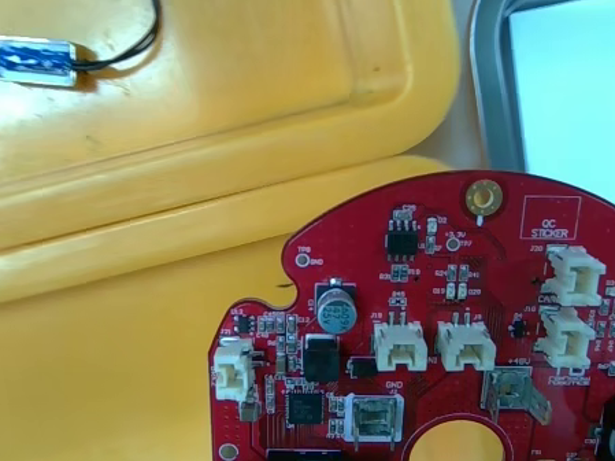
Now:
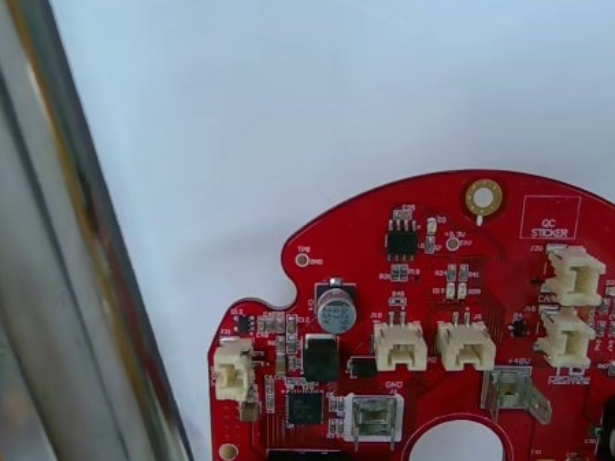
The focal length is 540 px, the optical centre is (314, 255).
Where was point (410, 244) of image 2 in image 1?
moved
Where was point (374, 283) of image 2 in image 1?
moved
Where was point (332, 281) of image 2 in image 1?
moved
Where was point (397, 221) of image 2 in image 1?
moved
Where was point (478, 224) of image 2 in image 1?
moved
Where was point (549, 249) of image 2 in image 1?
moved
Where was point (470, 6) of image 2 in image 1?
out of view
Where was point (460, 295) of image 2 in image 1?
moved
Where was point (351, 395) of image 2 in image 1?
moved
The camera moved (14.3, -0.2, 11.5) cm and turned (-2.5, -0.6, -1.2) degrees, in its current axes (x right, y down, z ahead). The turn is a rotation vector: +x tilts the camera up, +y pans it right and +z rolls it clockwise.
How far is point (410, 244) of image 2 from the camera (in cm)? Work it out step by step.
Match in image 1: it moved, so can't triangulate
Depth: about 10.5 cm
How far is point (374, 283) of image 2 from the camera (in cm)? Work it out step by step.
Match in image 1: it moved, so can't triangulate
Depth: about 10.7 cm
